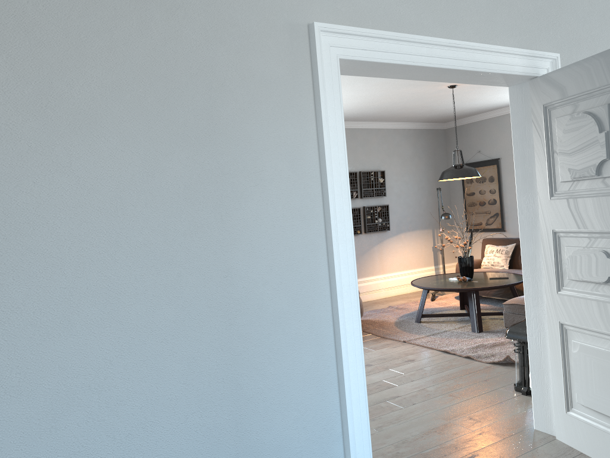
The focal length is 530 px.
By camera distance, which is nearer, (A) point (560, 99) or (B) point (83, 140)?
(B) point (83, 140)

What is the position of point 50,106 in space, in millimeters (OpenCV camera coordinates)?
(-818, -382, 1697)

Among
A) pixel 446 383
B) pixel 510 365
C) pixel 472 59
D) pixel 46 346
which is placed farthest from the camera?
pixel 510 365

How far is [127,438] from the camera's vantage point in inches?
70.6

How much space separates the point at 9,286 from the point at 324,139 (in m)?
1.26

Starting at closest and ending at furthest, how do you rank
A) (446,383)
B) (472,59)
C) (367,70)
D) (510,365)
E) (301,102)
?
1. (301,102)
2. (367,70)
3. (472,59)
4. (446,383)
5. (510,365)

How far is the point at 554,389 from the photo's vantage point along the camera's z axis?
303 centimetres

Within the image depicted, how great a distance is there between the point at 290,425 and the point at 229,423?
0.27 meters

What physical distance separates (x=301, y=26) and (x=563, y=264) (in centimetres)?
190

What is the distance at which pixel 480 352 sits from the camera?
481cm

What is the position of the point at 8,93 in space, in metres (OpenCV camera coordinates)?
(-0.92, -0.41, 1.64)

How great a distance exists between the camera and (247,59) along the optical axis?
2054mm

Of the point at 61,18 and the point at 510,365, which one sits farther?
the point at 510,365

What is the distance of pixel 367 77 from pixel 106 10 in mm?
3896

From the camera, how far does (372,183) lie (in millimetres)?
8174

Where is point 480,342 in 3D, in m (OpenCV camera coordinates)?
(1.72, 1.15, 5.19)

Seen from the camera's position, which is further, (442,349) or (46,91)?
(442,349)

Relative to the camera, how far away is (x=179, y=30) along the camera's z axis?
6.30ft

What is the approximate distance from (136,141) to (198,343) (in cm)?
76

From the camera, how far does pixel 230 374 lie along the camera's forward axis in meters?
1.99

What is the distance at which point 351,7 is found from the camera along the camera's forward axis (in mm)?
2315

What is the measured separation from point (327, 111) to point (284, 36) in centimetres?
35

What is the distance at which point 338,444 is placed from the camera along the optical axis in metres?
2.23
